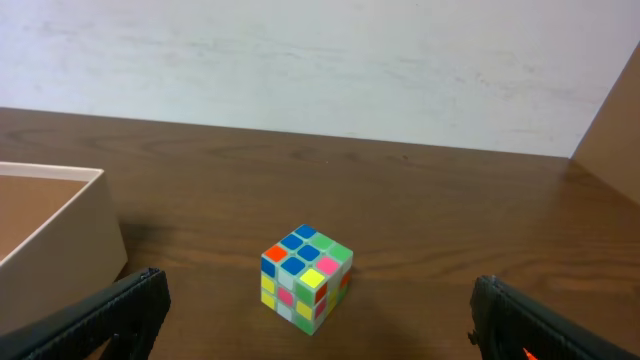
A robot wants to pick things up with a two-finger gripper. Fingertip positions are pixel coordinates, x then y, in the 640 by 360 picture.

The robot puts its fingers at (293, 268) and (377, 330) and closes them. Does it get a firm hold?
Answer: No

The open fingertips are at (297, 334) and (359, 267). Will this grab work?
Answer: Yes

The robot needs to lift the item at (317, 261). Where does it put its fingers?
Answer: [[256, 266], [337, 318]]

